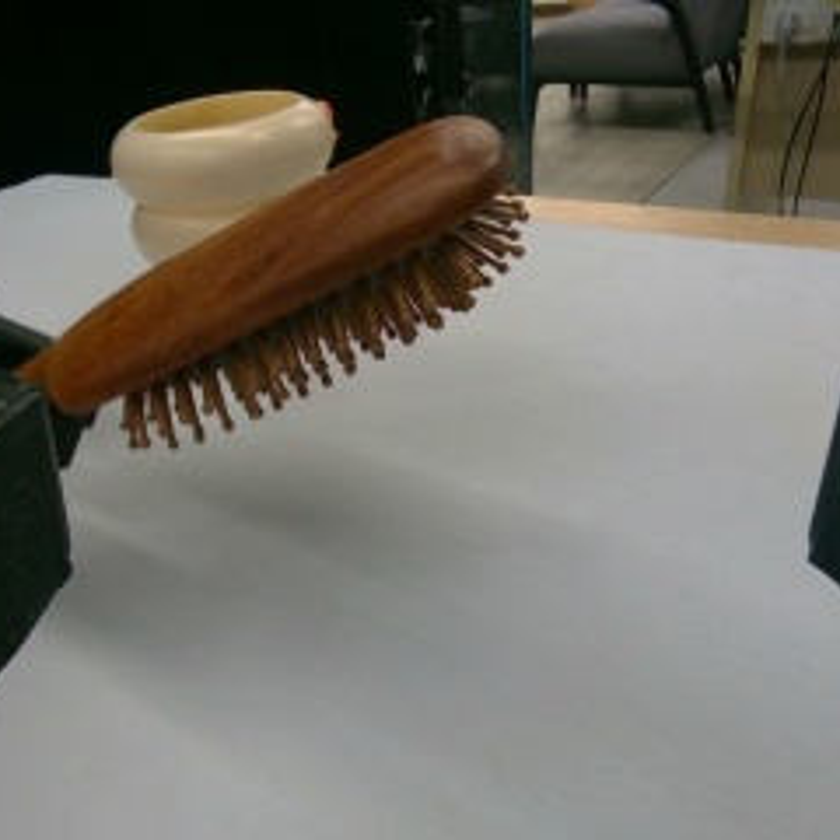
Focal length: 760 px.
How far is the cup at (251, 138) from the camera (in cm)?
34.7
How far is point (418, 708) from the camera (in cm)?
19.0
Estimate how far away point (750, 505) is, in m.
0.237
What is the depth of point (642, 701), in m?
0.184
